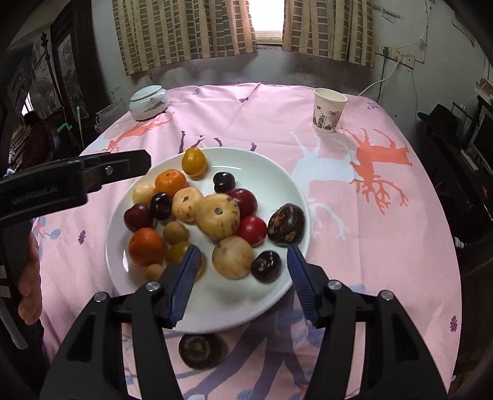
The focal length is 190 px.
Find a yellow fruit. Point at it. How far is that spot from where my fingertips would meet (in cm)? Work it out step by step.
Where the fingertips would meet: at (245, 253), depth ≈ 12.9 cm
Yellow fruit: at (193, 162), depth ≈ 26.2 cm
Forward = object depth − fingertip depth = 26.2 − 12.9 = 13.3 cm
Right of the fingertips ≈ -7.3 cm
Down from the fingertips ≈ -9.3 cm
Distance = √(forward² + right² + down²) = √(13.3² + (-7.3)² + (-9.3)²) = 17.8 cm
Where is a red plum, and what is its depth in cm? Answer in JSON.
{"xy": [255, 231], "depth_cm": 19.5}
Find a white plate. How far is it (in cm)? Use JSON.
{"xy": [216, 308], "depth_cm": 16.6}
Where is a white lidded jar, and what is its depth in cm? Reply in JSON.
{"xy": [148, 102], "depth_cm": 45.8}
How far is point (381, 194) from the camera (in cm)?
23.5
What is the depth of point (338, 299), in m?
0.065
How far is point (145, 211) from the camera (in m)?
0.216
